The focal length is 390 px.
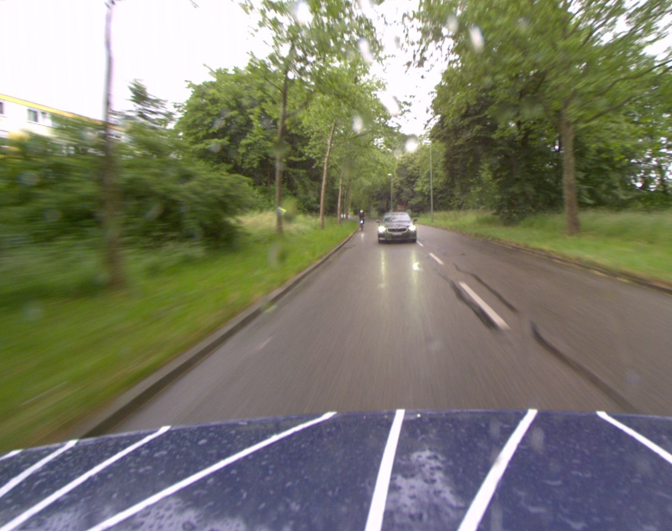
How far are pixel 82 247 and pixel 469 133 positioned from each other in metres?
22.0

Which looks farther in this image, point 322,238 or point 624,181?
point 624,181

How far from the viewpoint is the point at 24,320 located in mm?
6338

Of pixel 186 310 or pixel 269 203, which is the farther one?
pixel 269 203

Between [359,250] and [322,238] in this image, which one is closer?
[359,250]

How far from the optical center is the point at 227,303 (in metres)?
7.02

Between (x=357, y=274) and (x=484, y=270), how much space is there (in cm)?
343

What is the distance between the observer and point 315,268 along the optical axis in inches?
466

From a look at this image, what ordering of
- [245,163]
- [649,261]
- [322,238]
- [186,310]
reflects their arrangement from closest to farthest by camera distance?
1. [186,310]
2. [649,261]
3. [322,238]
4. [245,163]

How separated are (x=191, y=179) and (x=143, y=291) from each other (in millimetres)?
5764

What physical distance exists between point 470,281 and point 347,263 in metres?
5.06

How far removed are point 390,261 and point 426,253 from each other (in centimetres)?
243

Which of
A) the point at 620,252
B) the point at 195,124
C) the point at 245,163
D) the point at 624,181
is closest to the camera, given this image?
the point at 620,252

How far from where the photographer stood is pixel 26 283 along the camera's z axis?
655 cm

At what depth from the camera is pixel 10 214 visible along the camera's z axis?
10070mm

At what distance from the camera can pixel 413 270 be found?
1070 cm

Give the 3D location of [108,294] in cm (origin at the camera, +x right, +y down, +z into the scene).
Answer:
(-375, 44, 753)

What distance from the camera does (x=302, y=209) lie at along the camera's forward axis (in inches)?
1539

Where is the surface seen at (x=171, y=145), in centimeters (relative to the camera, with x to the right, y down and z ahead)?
(-502, -383, 1298)

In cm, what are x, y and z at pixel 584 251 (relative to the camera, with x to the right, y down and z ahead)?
(746, -35, 1068)

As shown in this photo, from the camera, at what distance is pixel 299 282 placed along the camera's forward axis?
9.65 m

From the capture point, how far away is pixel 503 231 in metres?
21.1

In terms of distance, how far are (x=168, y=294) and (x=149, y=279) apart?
1.28 m
